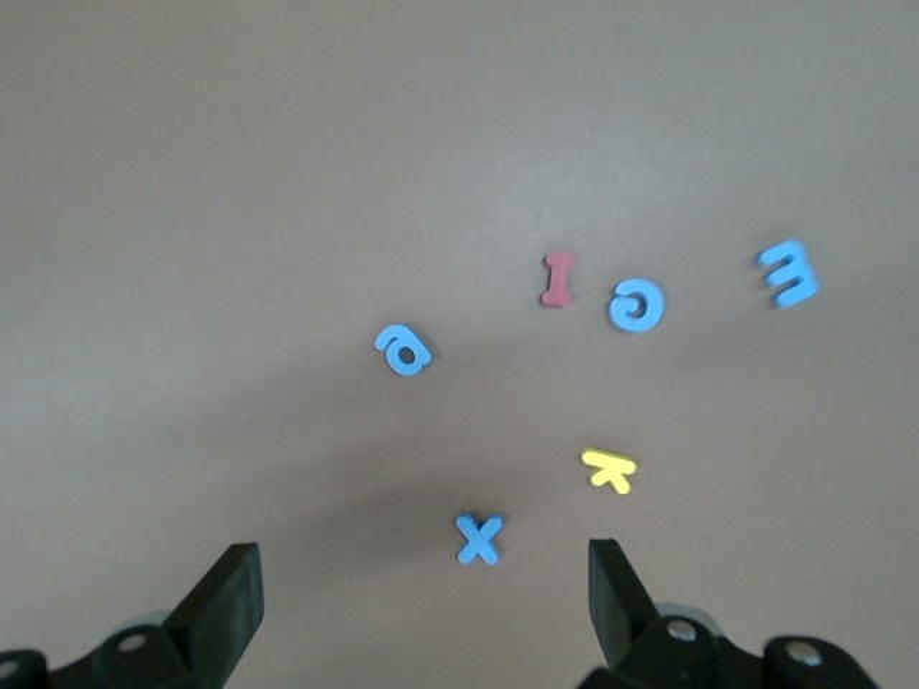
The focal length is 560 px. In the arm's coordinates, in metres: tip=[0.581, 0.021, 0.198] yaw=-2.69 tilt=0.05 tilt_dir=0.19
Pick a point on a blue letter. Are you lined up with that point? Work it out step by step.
Blue letter: pixel (636, 294)
Going straight down, the gripper lands at: (458, 409)
Error right in the image ≈ 0.110 m
Error up in the image ≈ 0.072 m
Image right, in the arm's axes = (cos(yaw), sin(yaw)) = (cos(-2.69), sin(-2.69)) = (-0.900, -0.436)
Image up, in the arm's axes = (-sin(yaw), cos(yaw)) = (0.436, -0.900)
Move = error right × image right + error up × image up = 0.110 × (-0.900, -0.436) + 0.072 × (0.436, -0.900) = (-0.068, -0.113) m
New position = tip + move = (0.581, 0.021) + (-0.068, -0.113) = (0.513, -0.092) m
Distance to move = √((-0.068)² + (-0.113)²) = 0.132 m
Lined up (within 0.02 m)? 0.132 ≥ 0.02, so no
